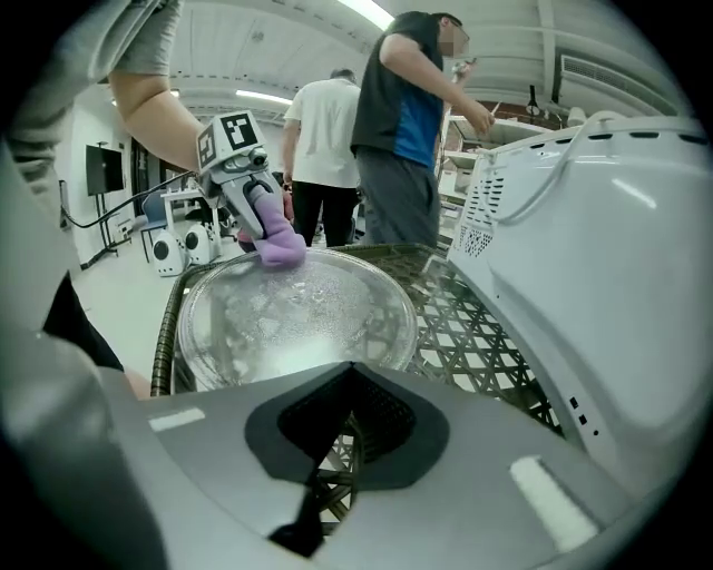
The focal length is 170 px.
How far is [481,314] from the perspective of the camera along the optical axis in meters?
0.244

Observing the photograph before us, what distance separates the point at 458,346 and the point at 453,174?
1.941 meters

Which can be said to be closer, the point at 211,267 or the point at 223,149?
the point at 223,149

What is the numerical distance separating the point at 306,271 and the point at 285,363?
0.481ft

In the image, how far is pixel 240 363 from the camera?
0.111m

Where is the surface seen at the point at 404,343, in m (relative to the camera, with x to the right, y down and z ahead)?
(0.050, 0.062, 0.158)

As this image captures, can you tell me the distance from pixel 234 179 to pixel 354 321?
261 millimetres

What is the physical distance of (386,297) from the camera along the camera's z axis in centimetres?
22.3

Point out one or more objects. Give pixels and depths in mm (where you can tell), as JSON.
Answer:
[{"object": "plate", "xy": [295, 313], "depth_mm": 178}, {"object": "microwave", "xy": [607, 245]}, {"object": "cloth", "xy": [276, 243], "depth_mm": 224}]

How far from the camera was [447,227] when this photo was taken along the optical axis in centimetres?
164.6

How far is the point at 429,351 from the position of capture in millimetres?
167

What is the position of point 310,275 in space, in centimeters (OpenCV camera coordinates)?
(-6.5, -0.8, 23.8)

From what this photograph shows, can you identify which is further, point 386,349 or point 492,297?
point 492,297

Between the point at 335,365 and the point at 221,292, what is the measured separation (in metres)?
0.164

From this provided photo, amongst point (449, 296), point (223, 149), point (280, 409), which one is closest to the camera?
point (280, 409)

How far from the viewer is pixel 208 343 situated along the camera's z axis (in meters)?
0.115

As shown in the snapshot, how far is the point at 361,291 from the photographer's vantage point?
0.233 m

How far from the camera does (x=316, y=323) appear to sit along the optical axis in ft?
0.565
